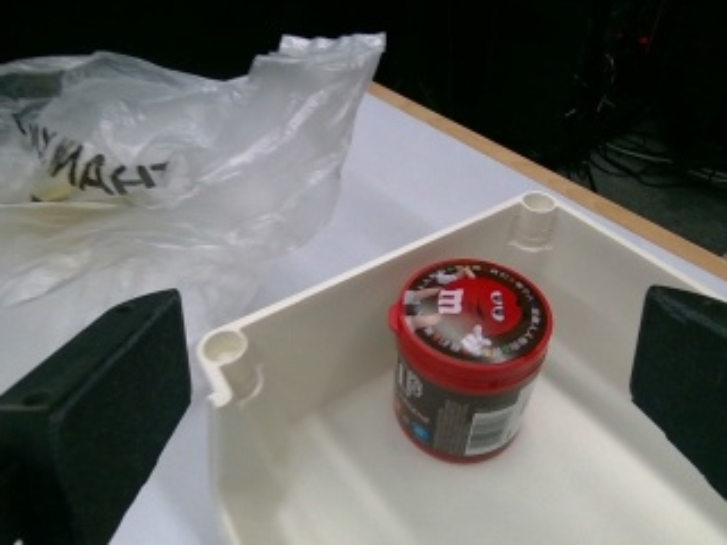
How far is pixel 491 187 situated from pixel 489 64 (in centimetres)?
123.2

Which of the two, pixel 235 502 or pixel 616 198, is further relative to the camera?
pixel 616 198

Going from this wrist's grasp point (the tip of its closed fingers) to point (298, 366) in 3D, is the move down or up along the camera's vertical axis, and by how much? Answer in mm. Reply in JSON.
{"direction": "down", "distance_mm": 37}

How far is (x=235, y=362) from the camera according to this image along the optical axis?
186mm

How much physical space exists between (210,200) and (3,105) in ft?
0.619

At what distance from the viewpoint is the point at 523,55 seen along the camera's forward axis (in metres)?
1.448

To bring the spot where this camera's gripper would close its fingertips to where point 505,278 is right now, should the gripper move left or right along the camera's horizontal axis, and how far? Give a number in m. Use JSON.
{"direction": "right", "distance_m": 0.054}

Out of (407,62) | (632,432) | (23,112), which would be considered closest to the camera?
(632,432)

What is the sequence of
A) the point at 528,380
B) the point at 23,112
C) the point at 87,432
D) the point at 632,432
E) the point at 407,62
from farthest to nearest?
the point at 407,62, the point at 23,112, the point at 632,432, the point at 528,380, the point at 87,432

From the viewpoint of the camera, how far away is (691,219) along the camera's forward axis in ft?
4.791

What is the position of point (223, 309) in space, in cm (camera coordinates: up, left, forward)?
(-2.3, 8.6, 30.5)

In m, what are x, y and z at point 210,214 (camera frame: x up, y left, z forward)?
(0.035, 0.092, 0.296)

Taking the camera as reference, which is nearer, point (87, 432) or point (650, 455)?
point (87, 432)

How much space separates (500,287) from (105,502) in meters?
0.178

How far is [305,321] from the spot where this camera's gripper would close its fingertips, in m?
0.109

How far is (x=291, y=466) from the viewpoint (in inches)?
9.21

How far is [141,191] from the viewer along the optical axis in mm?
301

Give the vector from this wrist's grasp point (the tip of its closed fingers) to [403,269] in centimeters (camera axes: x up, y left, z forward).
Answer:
(0.8, -1.0, 12.2)

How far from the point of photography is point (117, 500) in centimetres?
6.9

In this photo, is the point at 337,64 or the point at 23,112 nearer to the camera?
the point at 337,64

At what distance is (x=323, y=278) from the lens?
1.103 feet

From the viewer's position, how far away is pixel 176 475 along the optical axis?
23.5 cm

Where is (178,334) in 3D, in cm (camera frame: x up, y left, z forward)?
(-1.1, 3.3, 8.7)

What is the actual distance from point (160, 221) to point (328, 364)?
0.493 ft

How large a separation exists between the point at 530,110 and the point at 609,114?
1.347 feet

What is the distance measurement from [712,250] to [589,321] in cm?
139.6

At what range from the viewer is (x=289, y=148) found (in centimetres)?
26.4
